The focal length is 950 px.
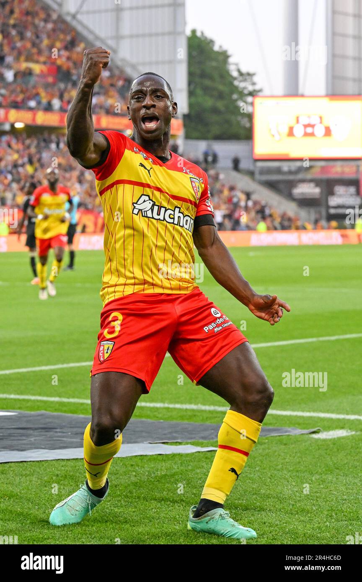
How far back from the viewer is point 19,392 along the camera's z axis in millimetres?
8734

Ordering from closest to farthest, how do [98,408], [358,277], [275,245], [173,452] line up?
[98,408], [173,452], [358,277], [275,245]

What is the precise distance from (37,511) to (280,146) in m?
47.6

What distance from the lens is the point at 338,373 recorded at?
31.9 feet

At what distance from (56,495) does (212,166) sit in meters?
56.5

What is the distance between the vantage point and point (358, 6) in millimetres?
61656

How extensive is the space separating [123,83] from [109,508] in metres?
48.5

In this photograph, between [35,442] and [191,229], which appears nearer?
[191,229]

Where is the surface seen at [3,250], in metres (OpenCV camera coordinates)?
(-6.80, -1.55, 36.47)

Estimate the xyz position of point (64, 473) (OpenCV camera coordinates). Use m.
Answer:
(-0.71, 1.11, 5.78)

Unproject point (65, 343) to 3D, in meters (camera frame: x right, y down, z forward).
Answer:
(-1.49, 0.68, 12.19)

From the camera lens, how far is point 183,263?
193 inches

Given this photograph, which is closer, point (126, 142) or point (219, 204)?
point (126, 142)

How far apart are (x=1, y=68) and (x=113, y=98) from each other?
7.28 m

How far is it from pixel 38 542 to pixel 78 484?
1128 mm

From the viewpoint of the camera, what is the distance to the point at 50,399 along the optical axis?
27.6 feet

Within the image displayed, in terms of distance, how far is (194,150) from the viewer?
64562mm

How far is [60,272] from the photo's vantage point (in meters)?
24.8

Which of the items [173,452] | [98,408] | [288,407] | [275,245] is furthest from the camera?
[275,245]

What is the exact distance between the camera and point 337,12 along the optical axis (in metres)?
61.0

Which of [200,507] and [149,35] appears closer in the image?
[200,507]

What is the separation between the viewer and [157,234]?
4816 mm

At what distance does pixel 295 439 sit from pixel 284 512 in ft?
6.06
